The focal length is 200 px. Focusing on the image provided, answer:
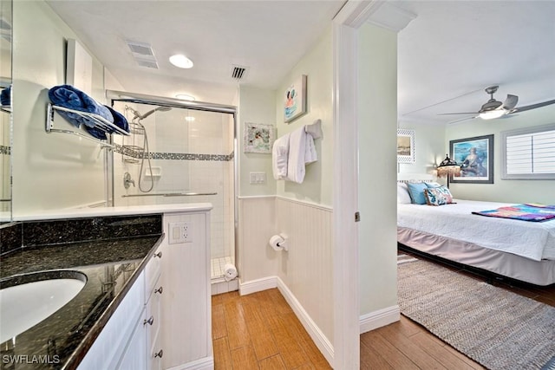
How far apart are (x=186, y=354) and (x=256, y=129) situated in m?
1.85

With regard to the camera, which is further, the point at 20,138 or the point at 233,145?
the point at 233,145

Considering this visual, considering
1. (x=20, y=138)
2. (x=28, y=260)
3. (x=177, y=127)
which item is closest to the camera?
(x=28, y=260)

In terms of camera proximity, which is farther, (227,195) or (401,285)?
(227,195)

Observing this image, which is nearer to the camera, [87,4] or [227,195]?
[87,4]

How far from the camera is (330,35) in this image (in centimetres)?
130

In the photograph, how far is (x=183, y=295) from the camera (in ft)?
3.80

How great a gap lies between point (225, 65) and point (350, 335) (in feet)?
7.10

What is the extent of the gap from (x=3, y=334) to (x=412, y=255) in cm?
370

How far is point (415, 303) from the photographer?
184 centimetres

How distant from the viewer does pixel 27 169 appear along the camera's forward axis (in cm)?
102

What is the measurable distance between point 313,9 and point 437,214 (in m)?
2.81

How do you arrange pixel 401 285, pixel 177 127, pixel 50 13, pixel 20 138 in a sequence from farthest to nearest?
pixel 177 127, pixel 401 285, pixel 50 13, pixel 20 138

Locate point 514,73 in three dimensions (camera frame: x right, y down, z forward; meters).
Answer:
(2.71, -1.28, 2.33)

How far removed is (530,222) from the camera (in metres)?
2.03

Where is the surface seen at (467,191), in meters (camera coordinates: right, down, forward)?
(3.90, 0.12, 4.19)

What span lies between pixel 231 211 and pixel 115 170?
1.31 m

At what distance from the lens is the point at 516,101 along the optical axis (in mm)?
2699

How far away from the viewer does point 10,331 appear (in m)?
0.56

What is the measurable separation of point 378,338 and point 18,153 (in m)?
2.42

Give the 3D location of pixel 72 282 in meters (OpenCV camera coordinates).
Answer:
(-0.67, 0.32, 0.67)

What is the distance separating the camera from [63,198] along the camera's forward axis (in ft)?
4.10

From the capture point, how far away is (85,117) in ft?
3.84
